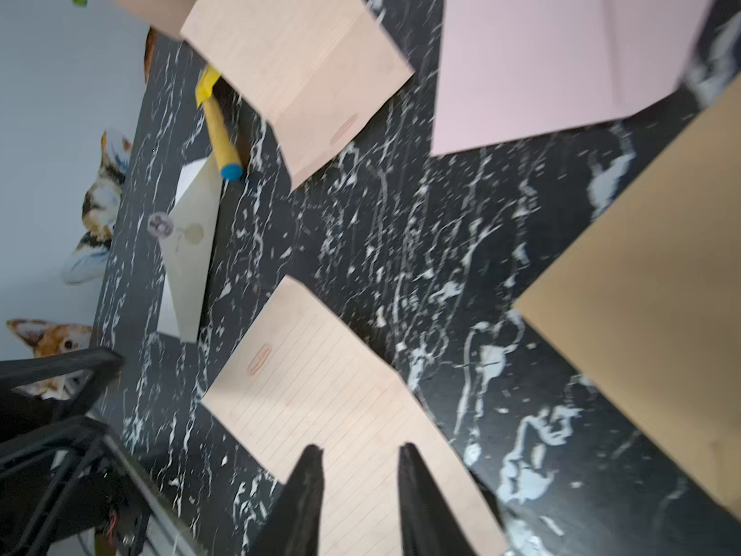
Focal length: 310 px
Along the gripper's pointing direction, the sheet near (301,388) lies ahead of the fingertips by 13.4 cm.
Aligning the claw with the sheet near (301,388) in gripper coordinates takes 5.2 cm to the left and 10.5 cm down.
